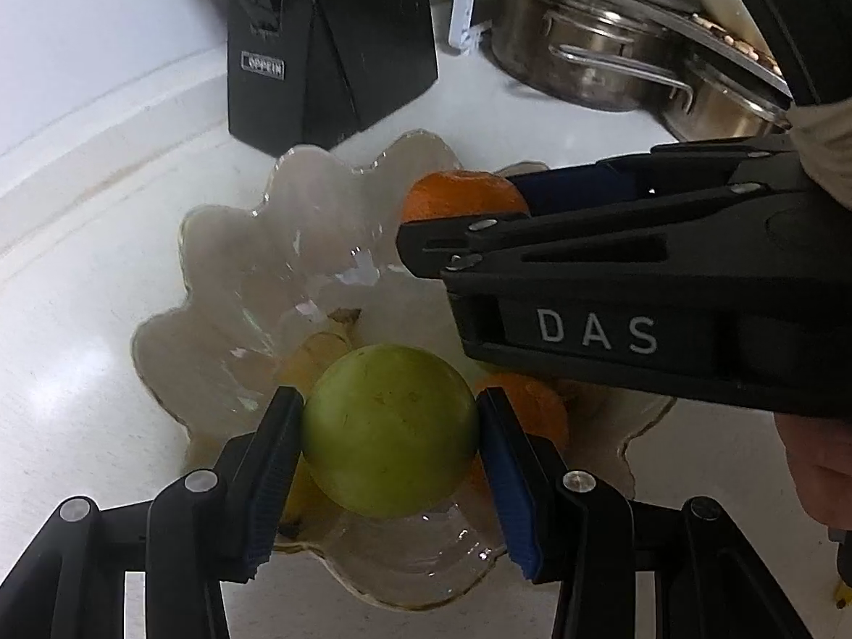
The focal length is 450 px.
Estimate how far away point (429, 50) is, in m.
0.33
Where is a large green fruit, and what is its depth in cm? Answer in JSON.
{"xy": [387, 424], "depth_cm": 9.5}
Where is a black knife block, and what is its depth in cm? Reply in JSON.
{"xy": [351, 48], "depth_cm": 25.8}
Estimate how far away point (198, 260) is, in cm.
16.6
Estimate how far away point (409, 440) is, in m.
0.09
